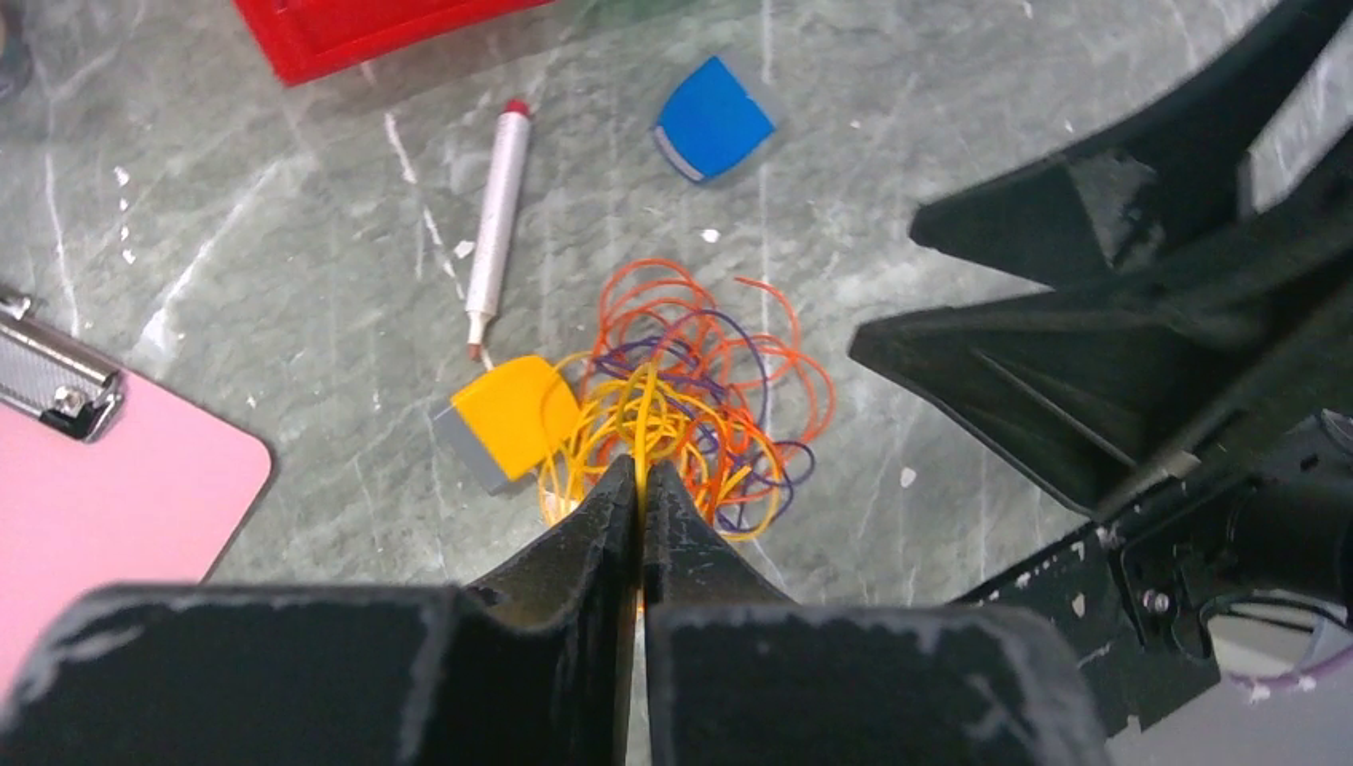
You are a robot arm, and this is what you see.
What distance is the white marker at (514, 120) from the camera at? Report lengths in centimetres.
29.2
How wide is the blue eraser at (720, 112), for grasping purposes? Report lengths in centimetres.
4.2
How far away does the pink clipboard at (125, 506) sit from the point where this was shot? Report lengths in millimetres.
263
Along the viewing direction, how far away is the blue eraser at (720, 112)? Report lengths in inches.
12.0
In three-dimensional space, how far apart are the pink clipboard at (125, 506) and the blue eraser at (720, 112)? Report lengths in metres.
0.290
